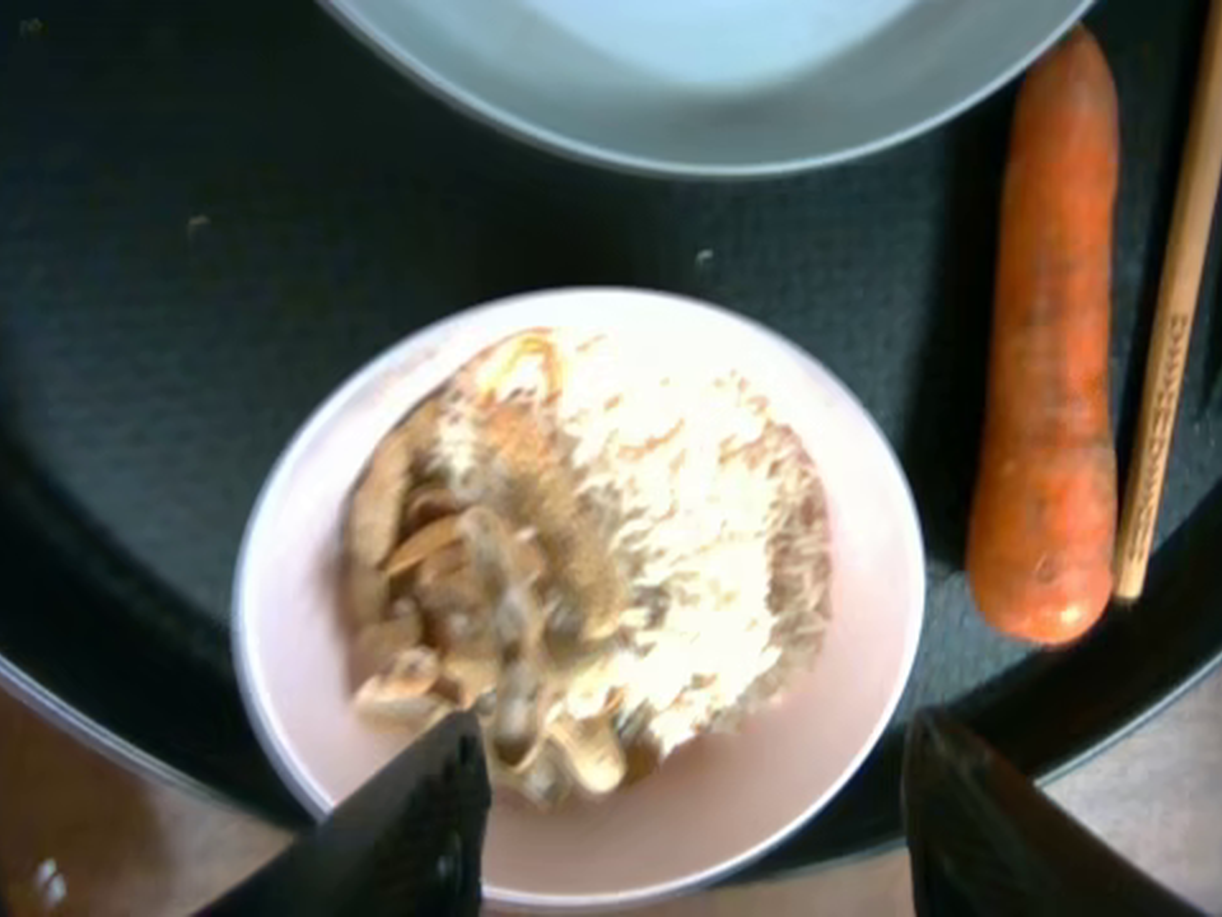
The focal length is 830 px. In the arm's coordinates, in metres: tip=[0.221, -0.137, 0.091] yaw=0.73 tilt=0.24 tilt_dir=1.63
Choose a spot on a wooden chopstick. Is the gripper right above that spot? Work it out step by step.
Wooden chopstick: at (1205, 136)
Spot straight below the gripper: (644, 542)
Error right in the picture: about 0.127 m
Error up in the picture: about 0.080 m
Picture right, in the arm's axes = (cos(yaw), sin(yaw)) = (cos(0.73), sin(0.73)) = (0.745, 0.667)
Picture up, in the arm's axes = (-sin(yaw), cos(yaw)) = (-0.667, 0.745)
Move = error right * picture right + error up * picture up = 0.127 * (0.745, 0.667) + 0.080 * (-0.667, 0.745) = (0.041, 0.144) m
Goal = tip + move = (0.221, -0.137) + (0.041, 0.144) = (0.262, 0.007) m
Distance to move = sqrt(0.041^2 + 0.144^2) = 0.150 m
Lined up (within 0.02 m)? 0.150 >= 0.02, so no
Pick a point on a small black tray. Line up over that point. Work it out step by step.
Small black tray: at (194, 207)
Spot straight below the gripper: (644, 542)
Error right in the picture: about -0.085 m
Error up in the picture: about 0.061 m
Picture right, in the arm's axes = (cos(yaw), sin(yaw)) = (cos(0.73), sin(0.73)) = (0.745, 0.667)
Picture up, in the arm's axes = (-sin(yaw), cos(yaw)) = (-0.667, 0.745)
Move = error right * picture right + error up * picture up = -0.085 * (0.745, 0.667) + 0.061 * (-0.667, 0.745) = (-0.104, -0.011) m
Goal = tip + move = (0.221, -0.137) + (-0.104, -0.011) = (0.117, -0.148) m
Distance to move = sqrt((-0.104)^2 + (-0.011)^2) = 0.105 m
Lined up already (within 0.02 m)? 0.105 >= 0.02, so no
